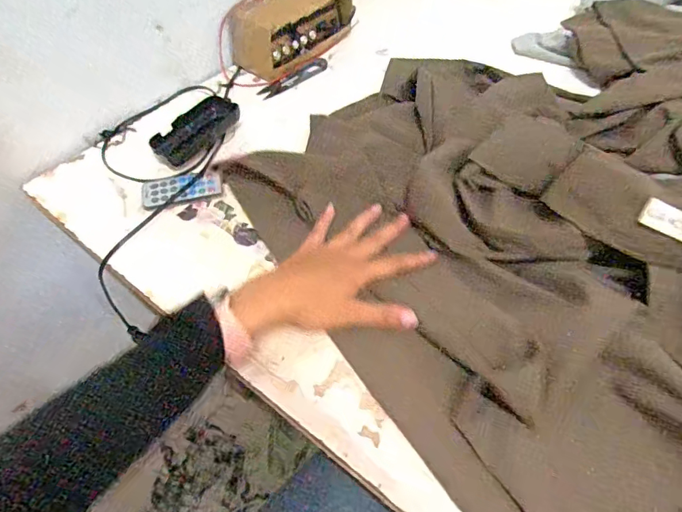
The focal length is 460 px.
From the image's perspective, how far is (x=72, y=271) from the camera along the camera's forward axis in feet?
1.927

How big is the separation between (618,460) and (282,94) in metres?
0.527

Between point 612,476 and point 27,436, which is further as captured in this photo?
point 612,476

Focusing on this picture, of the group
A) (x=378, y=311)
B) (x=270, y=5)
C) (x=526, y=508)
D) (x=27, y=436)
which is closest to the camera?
(x=27, y=436)

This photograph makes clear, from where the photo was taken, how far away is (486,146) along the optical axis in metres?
0.449

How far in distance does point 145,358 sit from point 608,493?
1.143 feet

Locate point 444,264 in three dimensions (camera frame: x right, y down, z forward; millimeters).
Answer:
(97, 8, 425)

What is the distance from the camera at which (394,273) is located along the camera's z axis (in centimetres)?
42.3

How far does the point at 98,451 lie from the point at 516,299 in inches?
13.29

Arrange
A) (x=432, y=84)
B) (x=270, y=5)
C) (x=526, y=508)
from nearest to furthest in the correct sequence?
(x=526, y=508), (x=432, y=84), (x=270, y=5)

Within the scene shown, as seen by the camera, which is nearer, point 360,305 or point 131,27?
point 360,305

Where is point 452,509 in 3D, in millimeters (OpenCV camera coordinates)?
(80, 180, 329)

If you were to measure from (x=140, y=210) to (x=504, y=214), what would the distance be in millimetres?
368

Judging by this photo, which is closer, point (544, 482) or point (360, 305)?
point (544, 482)

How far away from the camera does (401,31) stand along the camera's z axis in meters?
0.676

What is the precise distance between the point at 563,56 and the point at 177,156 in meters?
0.547

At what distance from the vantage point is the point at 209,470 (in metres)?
1.019

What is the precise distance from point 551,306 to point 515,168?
142mm

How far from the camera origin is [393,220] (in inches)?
18.12

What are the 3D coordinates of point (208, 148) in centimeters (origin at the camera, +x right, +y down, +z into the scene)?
(-15.3, -12.4, 52.4)

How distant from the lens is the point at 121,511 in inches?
37.42

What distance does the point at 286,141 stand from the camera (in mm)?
556

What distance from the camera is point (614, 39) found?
23.39 inches
